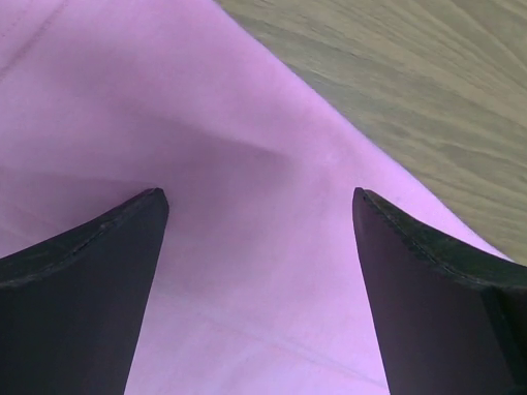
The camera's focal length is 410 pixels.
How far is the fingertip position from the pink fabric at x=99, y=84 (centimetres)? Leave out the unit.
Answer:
7
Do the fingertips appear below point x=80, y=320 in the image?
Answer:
no
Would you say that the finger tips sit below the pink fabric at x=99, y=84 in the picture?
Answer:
yes
